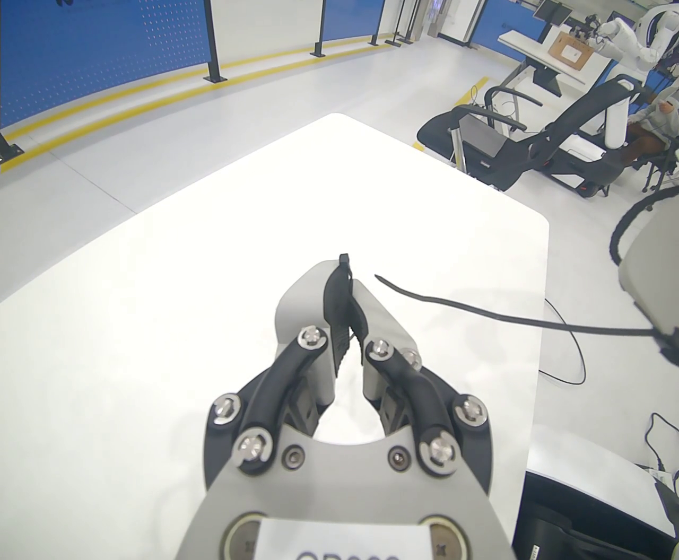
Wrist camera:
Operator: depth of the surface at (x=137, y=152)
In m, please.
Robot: 1.367 meters
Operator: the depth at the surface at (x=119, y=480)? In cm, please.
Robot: 19.8 centimeters
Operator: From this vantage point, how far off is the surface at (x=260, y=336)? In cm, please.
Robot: 29.6 centimeters
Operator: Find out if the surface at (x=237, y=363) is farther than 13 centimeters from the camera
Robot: yep
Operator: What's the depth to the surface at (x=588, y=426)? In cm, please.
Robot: 95.7 centimeters
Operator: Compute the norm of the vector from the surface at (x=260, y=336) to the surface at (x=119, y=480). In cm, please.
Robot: 17.3 centimeters
